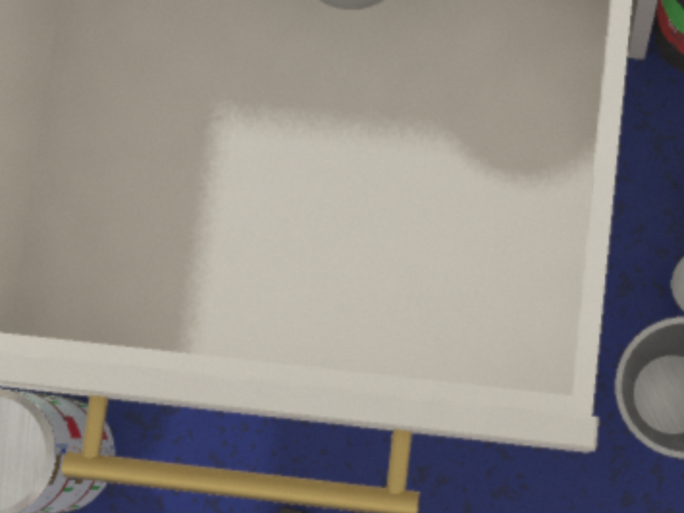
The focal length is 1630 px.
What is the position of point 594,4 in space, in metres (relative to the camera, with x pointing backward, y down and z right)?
(-0.774, -0.120, 0.121)

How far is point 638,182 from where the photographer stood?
3.080ft

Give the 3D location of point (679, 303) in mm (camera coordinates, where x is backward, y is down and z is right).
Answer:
(-905, 27, 188)

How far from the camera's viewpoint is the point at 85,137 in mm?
798

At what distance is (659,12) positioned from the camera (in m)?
0.895

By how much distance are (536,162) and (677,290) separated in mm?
174

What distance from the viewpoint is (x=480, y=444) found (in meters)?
0.932

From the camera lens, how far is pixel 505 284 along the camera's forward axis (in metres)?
0.763

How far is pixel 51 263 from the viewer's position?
792mm

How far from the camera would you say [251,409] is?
24.38 inches

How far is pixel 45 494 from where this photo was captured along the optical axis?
33.41 inches

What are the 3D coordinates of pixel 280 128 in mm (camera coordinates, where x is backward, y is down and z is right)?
(-786, -62, -30)

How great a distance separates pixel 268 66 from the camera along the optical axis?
31.14 inches
